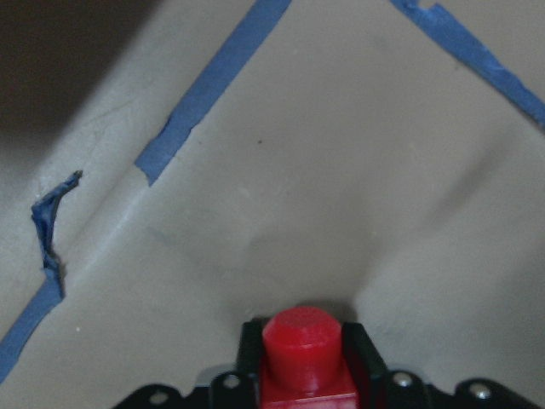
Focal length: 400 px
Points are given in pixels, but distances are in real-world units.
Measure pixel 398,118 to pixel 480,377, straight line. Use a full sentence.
Measured in 3D, the distance from pixel 398,118 to pixel 480,377 is 10.6 centimetres.
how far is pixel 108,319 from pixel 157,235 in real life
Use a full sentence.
The real-world distance between pixel 157,235 and pixel 108,319 is approximately 3.9 centimetres.
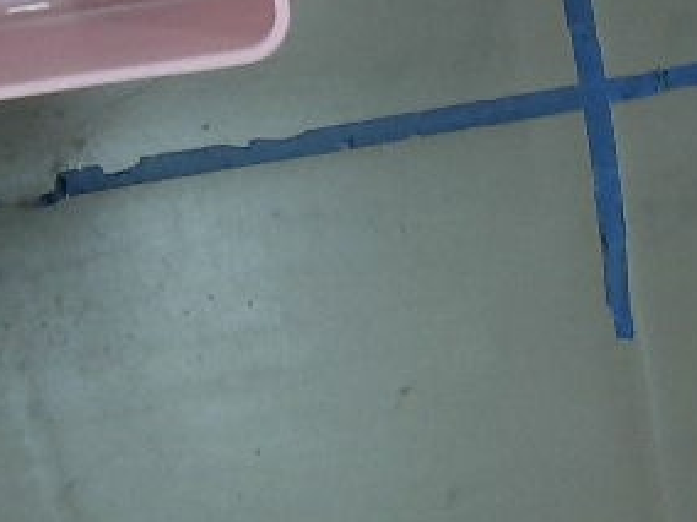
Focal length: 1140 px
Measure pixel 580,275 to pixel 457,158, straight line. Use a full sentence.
Measured in 3D, the distance from pixel 580,275 to pixel 457,158 is 6.7 centimetres.
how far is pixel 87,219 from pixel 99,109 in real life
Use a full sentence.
The real-world distance between pixel 99,109 and pixel 87,219 is approximately 4.4 centimetres.
